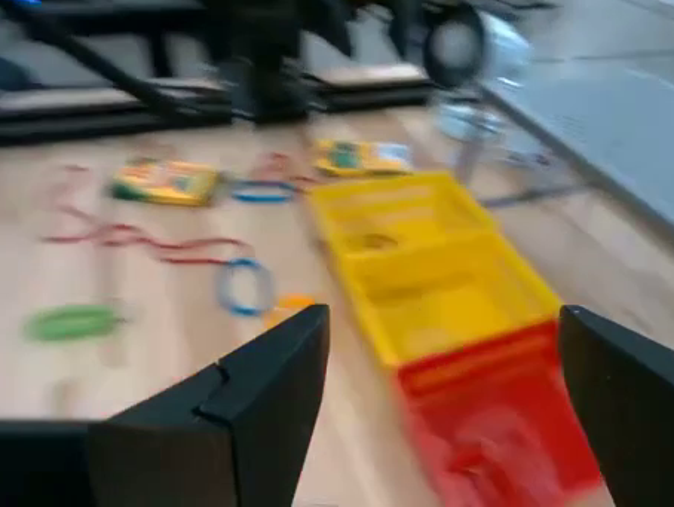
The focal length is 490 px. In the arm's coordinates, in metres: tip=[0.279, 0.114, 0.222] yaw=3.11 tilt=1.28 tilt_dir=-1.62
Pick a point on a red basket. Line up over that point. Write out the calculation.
Red basket: pixel (495, 431)
Spot straight below the gripper: below the picture
Offset right in the picture ≈ 0.076 m
Offset up in the picture ≈ 0.118 m
Picture right, in the arm's axes = (cos(yaw), sin(yaw)) = (cos(3.11), sin(3.11)) = (-1.000, 0.032)
Picture up, in the arm's axes = (-sin(yaw), cos(yaw)) = (-0.032, -1.000)
Move = offset right × picture right + offset up × picture up = 0.076 × (-1.000, 0.032) + 0.118 × (-0.032, -1.000) = (-0.080, -0.116) m
New position = tip + move = (0.279, 0.114) + (-0.080, -0.116) = (0.199, -0.002) m
Distance to move = √((-0.080)² + (-0.116)²) = 0.141 m
Lined up to begin with (within 0.02 m)? 0.141 ≥ 0.02, so no
